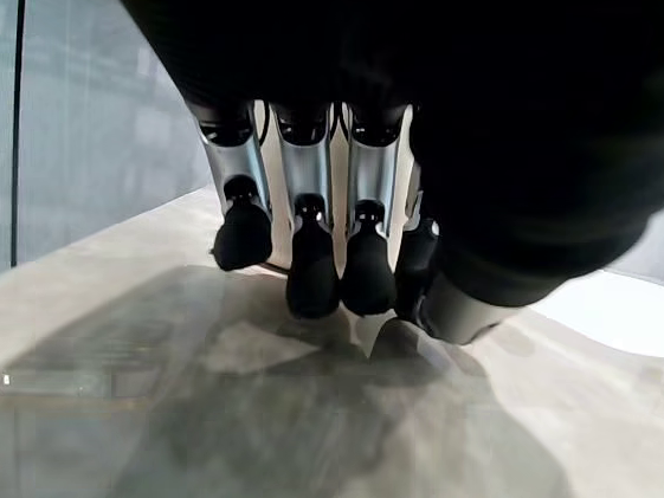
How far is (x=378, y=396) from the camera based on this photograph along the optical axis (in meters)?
0.109

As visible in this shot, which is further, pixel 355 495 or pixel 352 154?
pixel 352 154

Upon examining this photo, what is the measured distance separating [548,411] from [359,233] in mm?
89

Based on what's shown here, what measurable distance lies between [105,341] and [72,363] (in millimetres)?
12

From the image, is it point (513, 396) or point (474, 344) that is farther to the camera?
point (474, 344)

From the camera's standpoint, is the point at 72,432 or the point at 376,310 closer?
the point at 72,432

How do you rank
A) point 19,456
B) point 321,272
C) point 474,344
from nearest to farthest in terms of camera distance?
point 19,456 < point 321,272 < point 474,344

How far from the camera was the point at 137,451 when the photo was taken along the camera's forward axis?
0.079m

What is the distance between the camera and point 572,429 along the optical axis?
0.382ft

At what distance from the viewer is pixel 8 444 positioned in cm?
7.6

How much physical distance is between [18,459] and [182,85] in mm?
83

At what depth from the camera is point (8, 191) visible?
622 mm

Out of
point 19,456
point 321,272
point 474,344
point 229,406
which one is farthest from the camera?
point 474,344

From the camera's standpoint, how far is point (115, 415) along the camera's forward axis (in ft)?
0.288

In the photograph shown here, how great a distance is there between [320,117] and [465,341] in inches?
3.14

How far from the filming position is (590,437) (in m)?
0.116

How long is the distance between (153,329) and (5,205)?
0.694 m

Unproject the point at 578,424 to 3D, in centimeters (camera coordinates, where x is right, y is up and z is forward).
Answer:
(8.3, -5.9, 12.0)

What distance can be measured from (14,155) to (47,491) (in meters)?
0.740

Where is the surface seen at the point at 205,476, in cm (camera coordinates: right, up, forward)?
(-2.6, -4.7, 7.6)

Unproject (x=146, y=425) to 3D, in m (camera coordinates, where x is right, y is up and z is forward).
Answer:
(-0.043, -0.041, 0.087)

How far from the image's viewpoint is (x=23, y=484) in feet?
0.225

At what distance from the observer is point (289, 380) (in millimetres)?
109
